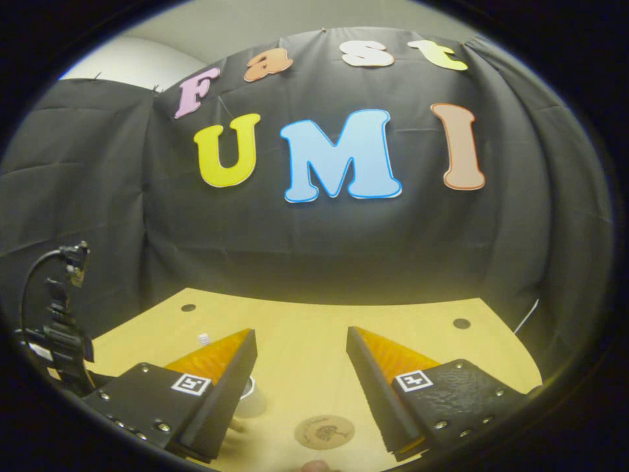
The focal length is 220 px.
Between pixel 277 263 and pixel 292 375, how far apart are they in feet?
1.454

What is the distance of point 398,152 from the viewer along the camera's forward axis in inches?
20.49

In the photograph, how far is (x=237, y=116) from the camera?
65.6 cm

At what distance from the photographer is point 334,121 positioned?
0.565 m

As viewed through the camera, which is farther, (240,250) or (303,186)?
(240,250)

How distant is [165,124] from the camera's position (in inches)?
29.60

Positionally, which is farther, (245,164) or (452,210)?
(245,164)

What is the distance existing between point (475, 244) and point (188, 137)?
46.53 inches

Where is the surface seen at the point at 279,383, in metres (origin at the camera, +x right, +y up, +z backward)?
(-0.055, -0.282, -0.271)

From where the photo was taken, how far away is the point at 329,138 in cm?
58.0

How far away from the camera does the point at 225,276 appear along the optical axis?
30.16 inches

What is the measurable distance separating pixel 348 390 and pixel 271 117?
2.865ft

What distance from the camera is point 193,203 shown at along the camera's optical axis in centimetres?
76.0

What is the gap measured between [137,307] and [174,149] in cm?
91.4

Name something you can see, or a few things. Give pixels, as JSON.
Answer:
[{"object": "coaster", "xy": [324, 432]}]

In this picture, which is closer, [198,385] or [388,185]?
[198,385]

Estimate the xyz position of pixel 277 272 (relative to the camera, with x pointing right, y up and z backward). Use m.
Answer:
(-0.125, -0.140, -0.698)

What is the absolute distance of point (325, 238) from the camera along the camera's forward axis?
632 mm
